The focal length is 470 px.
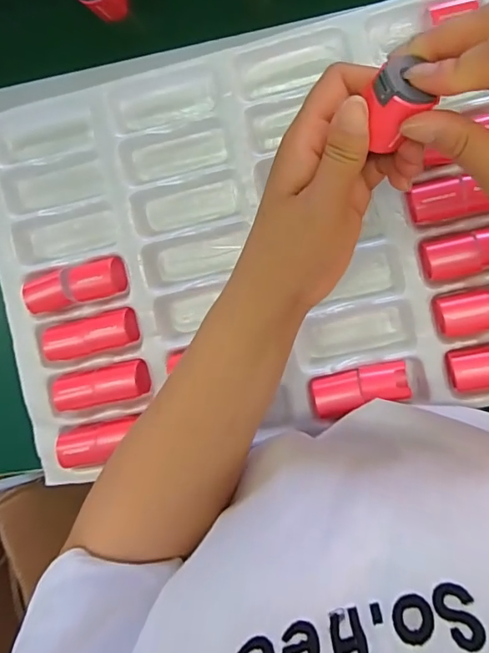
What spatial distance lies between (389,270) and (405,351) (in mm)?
64

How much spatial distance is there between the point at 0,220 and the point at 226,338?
0.265 m

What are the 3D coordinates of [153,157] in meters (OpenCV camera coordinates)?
(-0.076, -0.145, 0.385)

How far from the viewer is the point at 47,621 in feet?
0.991

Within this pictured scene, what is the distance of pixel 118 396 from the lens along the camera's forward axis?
0.418 m

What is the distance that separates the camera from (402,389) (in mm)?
367

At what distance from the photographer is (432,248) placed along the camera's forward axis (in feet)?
1.112

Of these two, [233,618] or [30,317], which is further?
[30,317]

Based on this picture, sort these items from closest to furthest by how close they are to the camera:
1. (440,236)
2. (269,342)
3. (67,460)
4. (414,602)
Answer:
(414,602) → (269,342) → (440,236) → (67,460)

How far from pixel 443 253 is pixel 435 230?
0.019 m

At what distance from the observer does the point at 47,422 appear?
44.2 cm

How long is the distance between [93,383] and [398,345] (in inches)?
9.86

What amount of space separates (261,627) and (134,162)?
325 millimetres

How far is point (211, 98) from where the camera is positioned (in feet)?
1.204

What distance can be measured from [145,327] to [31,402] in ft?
0.382

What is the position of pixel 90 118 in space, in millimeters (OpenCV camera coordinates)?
(-128, -175, 378)

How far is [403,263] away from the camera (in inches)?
14.02

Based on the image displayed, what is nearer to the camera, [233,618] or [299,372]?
[233,618]

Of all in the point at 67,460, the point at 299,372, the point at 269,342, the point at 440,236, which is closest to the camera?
the point at 269,342

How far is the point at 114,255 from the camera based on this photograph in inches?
15.78

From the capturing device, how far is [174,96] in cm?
37.5

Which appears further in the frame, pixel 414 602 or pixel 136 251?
pixel 136 251

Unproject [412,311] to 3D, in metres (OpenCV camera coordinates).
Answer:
(0.131, -0.015, 0.362)
